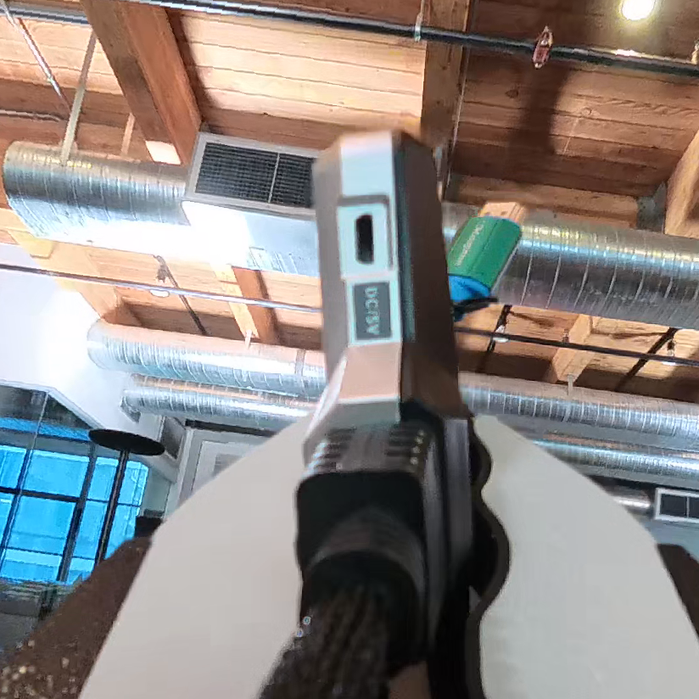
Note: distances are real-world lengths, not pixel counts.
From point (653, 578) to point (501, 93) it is 344.3cm.
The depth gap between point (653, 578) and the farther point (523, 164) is 354.9cm.
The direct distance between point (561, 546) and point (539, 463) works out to 2.1cm.
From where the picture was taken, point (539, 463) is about 10.7cm away.
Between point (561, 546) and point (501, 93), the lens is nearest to point (561, 546).
